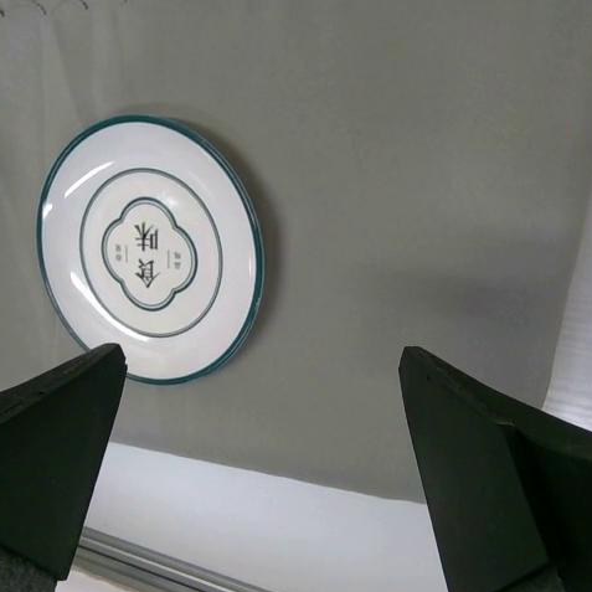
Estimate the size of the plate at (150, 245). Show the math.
True size ≈ 18.1 cm
Edge pixels: (150, 117), (150, 381)
Size in the image = 381 - 117 = 264 px
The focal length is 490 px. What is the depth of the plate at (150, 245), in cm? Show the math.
Distance = focal length * true size / size in the image = 490 * 18.1 / 264 = 33.6 cm
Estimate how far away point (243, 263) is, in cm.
30.8
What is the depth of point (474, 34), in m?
0.241
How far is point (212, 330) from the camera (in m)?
0.328
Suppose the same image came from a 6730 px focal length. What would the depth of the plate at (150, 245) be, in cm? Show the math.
Distance = focal length * true size / size in the image = 6730 * 18.1 / 264 = 461.4 cm
